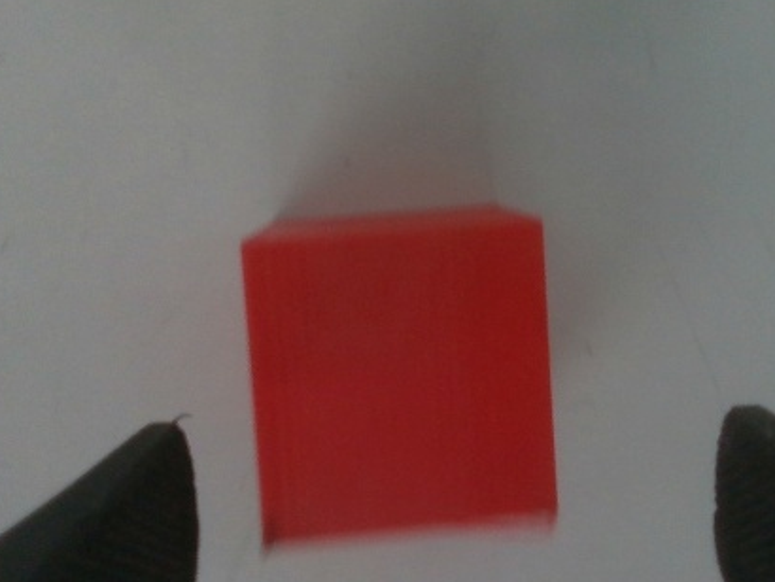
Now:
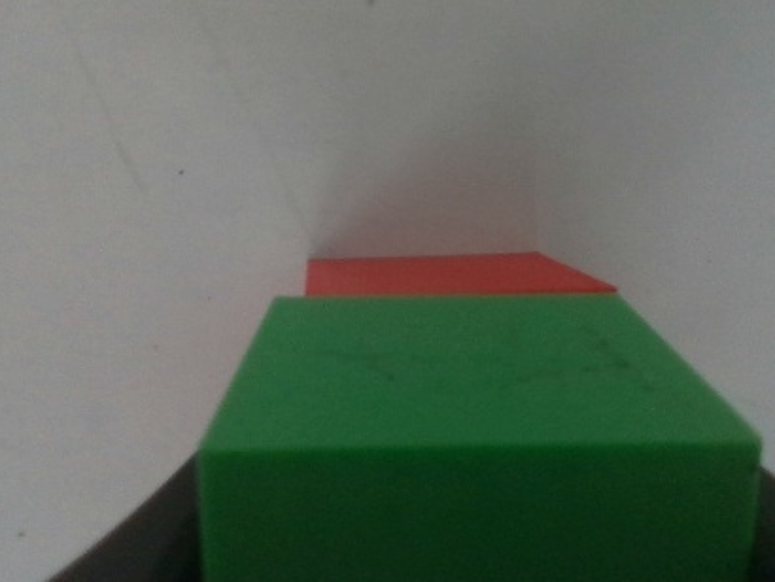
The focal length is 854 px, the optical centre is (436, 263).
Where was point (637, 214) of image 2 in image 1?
out of view
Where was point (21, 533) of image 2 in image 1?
out of view
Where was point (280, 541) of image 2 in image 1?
moved
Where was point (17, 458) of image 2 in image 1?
out of view
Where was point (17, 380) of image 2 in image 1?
out of view
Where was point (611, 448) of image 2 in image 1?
moved
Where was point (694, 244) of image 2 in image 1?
out of view
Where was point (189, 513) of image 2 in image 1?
on the gripper
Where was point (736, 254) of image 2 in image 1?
out of view
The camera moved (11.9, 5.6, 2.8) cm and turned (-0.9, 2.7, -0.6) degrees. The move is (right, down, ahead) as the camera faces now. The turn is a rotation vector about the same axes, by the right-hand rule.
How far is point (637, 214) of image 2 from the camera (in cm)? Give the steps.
Match in image 1: out of view, so can't triangulate
Depth by eye ~ 18.2 cm
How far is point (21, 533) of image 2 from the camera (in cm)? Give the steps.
Match in image 1: out of view, so can't triangulate
Depth by eye ~ 17.7 cm
